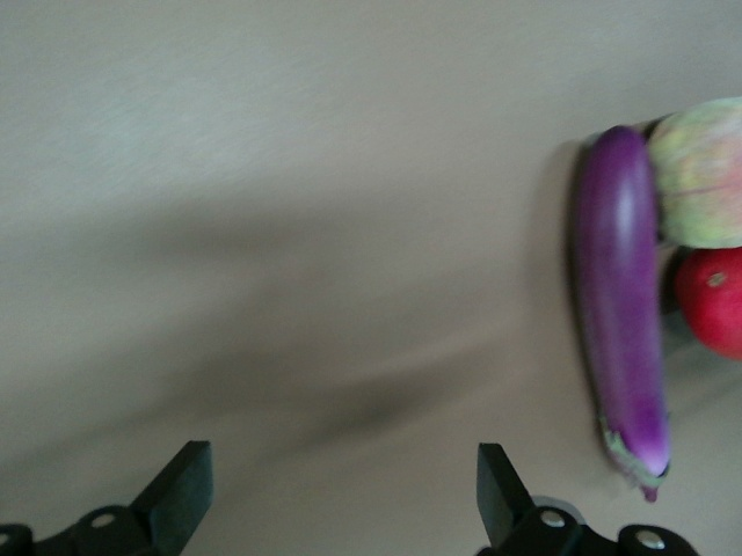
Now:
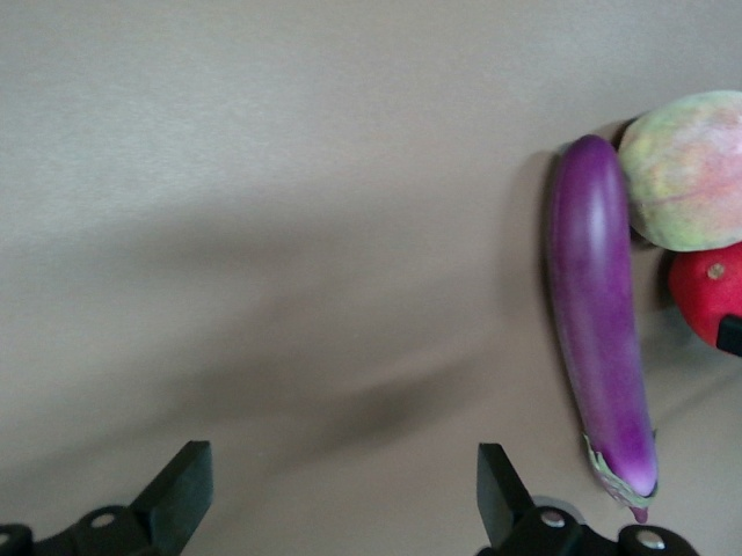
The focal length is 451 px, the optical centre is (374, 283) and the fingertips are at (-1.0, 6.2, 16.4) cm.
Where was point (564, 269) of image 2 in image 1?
[590, 255]
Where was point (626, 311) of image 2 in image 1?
[648, 297]
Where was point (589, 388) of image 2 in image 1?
[610, 370]
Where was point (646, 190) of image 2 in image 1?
[673, 181]
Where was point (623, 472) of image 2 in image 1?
[637, 451]
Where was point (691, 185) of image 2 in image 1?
[719, 179]
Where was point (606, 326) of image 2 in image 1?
[629, 311]
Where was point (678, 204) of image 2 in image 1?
[703, 196]
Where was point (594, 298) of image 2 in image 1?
[618, 284]
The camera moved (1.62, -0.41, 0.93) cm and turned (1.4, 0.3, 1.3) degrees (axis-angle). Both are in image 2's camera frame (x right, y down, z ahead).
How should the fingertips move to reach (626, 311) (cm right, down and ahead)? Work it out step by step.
Match in image 1: (648, 297)
Lens distortion: small, but the shift is too small to rely on once the turn is undone
Depth ≈ 22.9 cm
Right of the camera = (x − centre x) × depth / focal length = (626 − 374) × 22.9 / 451 = 12.8 cm
Down from the camera = (y − centre y) × depth / focal length = (311 − 283) × 22.9 / 451 = 1.4 cm
Offset = (right, down, depth) − fingertips = (12.8, 1.4, 22.9) − (-1.0, 6.2, 16.4) = (13.8, -4.8, 6.5) cm
Is that point where the fingertips would close? no
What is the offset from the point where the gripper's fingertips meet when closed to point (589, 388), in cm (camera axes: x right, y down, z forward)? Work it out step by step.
Match in image 1: (610, 370)
Lens distortion: small
With the camera's turn undone = (610, 370) rotated by (-1.4, -0.3, -1.3) degrees = (610, 376)
Disparity in x = 610 − 589 = 21 px
Pixels from centre = 610 − 374 = 236 px
Depth = (focal length × move right − pixels from centre × move ahead) / disparity = (451 × 1.62 − 236 × 0.93) / 21 = (730.62 − 219.48) / 21 = 511.14 / 21 = 24.3 cm
Right of the camera = (x − centre x) × depth / focal length = (589 − 374) × 24.3 / 451 = 11.6 cm
Down from the camera = (y − centre y) × depth / focal length = (388 − 283) × 24.3 / 451 = 5.7 cm
Offset = (right, down, depth) − fingertips = (11.6, 5.7, 24.3) − (-1.0, 6.2, 16.4) = (12.6, -0.5, 7.9) cm
Is that point where the fingertips would close? no
